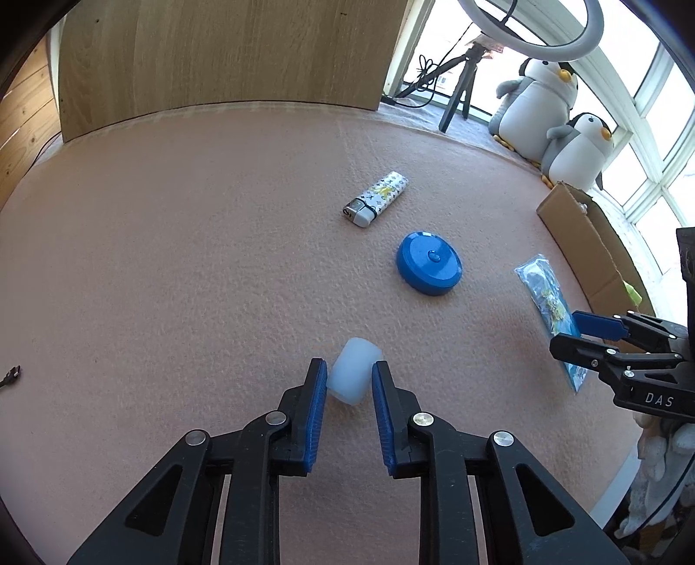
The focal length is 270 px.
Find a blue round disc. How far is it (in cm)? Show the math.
Location: (428, 264)
Edges: (404, 239), (452, 287)
Apparent size = √((452 − 404)² + (287 − 239)²) = 68 px
Actual size ≈ 4.8 cm
Depth = focal length × actual size / apparent size = 270 × 4.8 / 68 = 19.1 cm
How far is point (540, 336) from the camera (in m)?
0.191
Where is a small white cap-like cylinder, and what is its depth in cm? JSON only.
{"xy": [351, 373], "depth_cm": 12.1}
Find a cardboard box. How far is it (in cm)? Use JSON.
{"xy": [575, 236], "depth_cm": 24.8}
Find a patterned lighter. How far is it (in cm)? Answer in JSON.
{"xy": [382, 193], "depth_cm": 21.0}
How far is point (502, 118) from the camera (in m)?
0.409
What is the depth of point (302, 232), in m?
0.183
